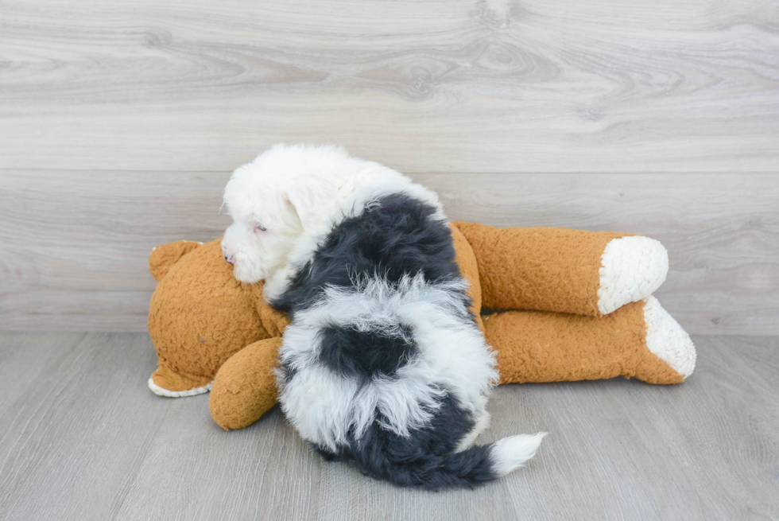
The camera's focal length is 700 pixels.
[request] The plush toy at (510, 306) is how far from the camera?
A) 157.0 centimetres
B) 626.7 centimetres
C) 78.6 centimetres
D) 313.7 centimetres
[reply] C
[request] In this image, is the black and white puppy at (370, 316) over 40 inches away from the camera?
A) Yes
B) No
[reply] B
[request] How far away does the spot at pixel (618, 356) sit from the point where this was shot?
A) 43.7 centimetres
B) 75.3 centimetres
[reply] B
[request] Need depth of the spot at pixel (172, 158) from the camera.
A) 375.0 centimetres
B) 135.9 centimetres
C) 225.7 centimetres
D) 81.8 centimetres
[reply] D
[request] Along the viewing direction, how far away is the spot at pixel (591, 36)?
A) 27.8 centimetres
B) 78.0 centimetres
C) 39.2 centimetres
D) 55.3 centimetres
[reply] B
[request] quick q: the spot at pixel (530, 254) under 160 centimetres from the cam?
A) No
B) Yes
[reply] B
